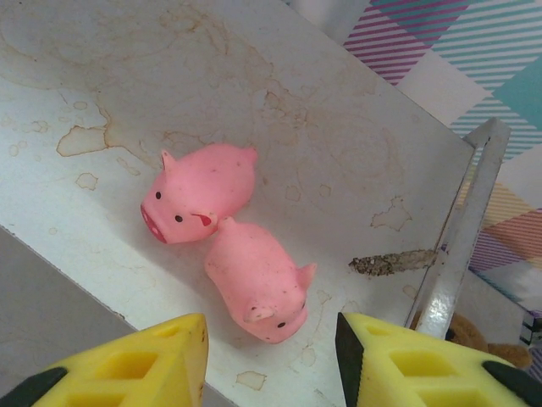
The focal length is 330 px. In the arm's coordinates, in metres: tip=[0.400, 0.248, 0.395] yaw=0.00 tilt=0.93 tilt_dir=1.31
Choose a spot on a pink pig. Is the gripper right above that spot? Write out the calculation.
Pink pig: at (258, 280)
Going straight down, the gripper lands at: (243, 336)
Gap right in the picture ≈ 0.002 m
Gap up in the picture ≈ 0.017 m
Picture right, in the arm's axes = (cos(yaw), sin(yaw)) = (cos(0.00), sin(0.00)) = (1.000, 0.000)
Picture up, in the arm's axes = (-sin(yaw), cos(yaw)) = (0.000, 1.000)
Move = gap right × picture right + gap up × picture up = 0.002 × (1.000, 0.000) + 0.017 × (0.000, 1.000) = (0.002, 0.017) m
Goal = tip + move = (0.400, 0.248) + (0.002, 0.017) = (0.402, 0.265) m
Length of the move = √(0.002² + 0.017²) = 0.017 m
Lined up (within 0.02 m)? 0.017 < 0.02, so yes
